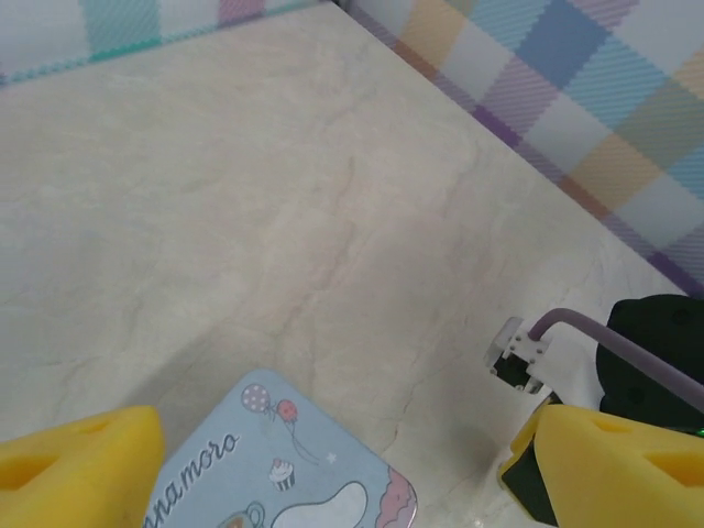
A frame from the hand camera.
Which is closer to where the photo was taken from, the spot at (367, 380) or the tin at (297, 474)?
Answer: tin at (297, 474)
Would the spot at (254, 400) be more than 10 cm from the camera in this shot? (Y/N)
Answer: Y
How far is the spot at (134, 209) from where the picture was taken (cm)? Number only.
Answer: 37
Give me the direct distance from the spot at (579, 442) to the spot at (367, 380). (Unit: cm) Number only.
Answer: 29
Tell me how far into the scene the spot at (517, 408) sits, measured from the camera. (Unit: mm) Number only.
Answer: 396
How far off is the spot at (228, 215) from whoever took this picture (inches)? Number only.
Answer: 16
